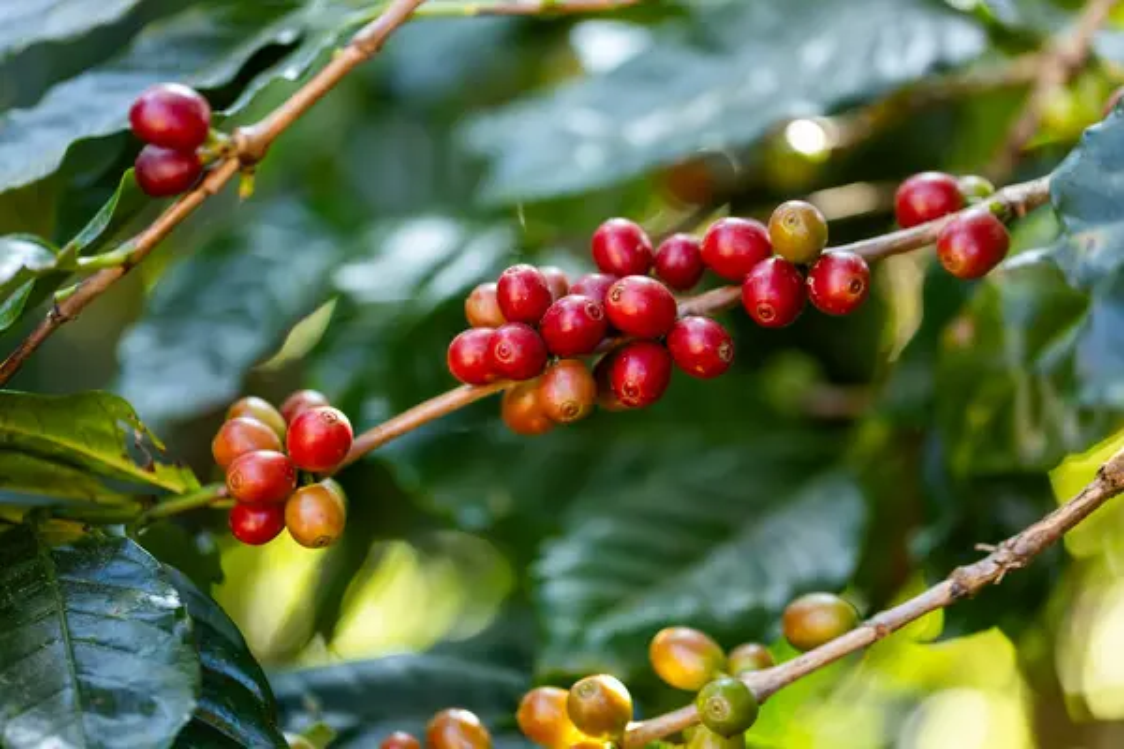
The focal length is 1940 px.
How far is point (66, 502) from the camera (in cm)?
36.3
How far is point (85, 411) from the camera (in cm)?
34.7
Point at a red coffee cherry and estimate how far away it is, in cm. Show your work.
Position in the image: (171, 117)
Opposite edges: (130, 107), (208, 126)
Size in the image = sqrt((208 - 130)^2 + (126 - 107)^2) = 80 px
True size: about 1.5 cm
Distance = focal length * true size / size in the image = 1940 * 1.5 / 80 = 36.4 cm
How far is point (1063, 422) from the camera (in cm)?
38.9
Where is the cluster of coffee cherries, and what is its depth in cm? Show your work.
Position in the image: (281, 467)
Opposite edges: (285, 399), (296, 542)
Size in the image = sqrt((296 - 285)^2 + (542 - 399)^2) = 143 px
True size: about 2.5 cm
Distance = focal length * true size / size in the image = 1940 * 2.5 / 143 = 33.9 cm
